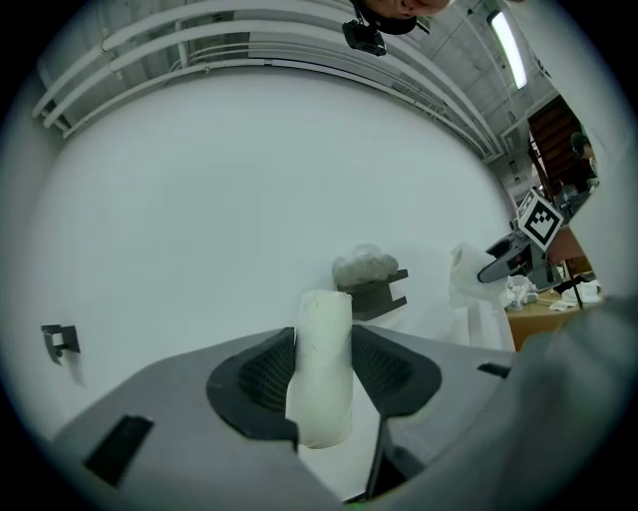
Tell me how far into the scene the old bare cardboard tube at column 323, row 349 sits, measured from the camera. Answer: Estimated at 98 millimeters.
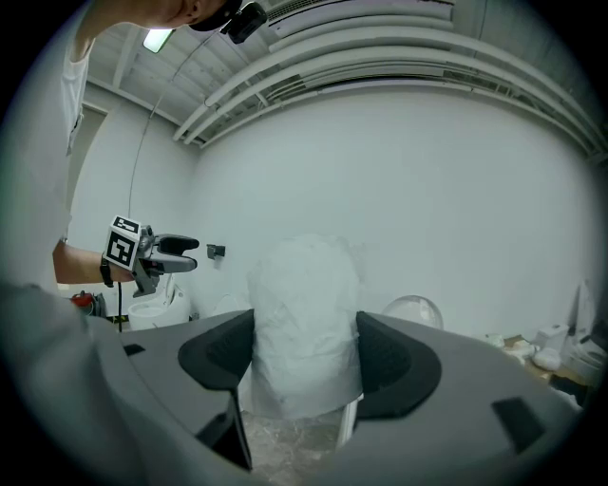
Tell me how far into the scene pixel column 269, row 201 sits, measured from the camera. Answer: Estimated at 1069 millimeters.
